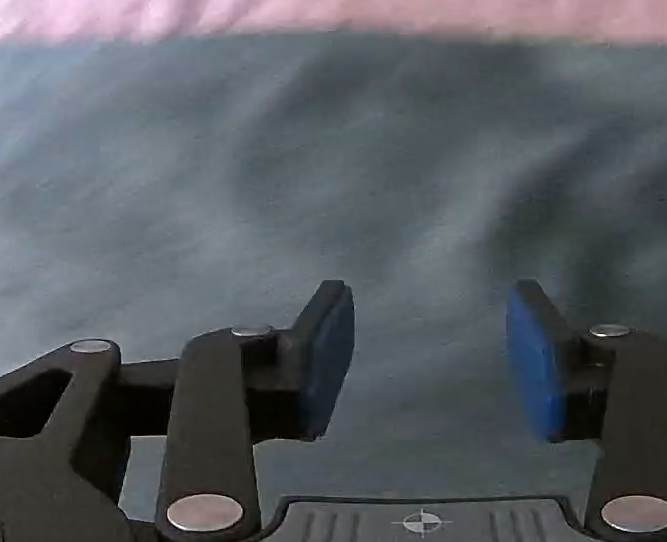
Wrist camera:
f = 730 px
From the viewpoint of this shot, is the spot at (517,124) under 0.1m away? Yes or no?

no

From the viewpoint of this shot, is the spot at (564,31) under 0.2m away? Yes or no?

no

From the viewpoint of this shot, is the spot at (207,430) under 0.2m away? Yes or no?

yes

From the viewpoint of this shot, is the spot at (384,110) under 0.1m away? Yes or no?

no

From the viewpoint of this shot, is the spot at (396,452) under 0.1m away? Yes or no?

no

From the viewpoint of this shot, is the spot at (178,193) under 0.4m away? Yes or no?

yes

